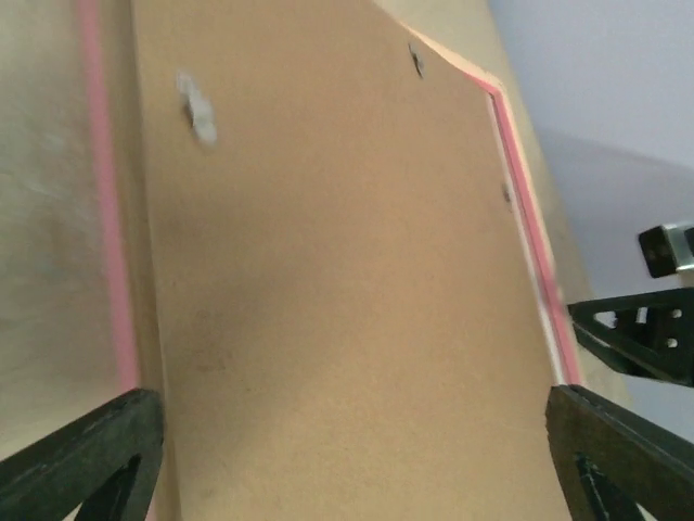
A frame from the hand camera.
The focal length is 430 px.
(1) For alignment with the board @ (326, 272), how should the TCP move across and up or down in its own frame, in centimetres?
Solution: left: 1.3, then down: 2.0
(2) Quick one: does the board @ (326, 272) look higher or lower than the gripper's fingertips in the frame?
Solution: higher
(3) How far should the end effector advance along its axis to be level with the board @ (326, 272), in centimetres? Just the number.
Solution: 10.9
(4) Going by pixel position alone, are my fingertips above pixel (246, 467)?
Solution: yes
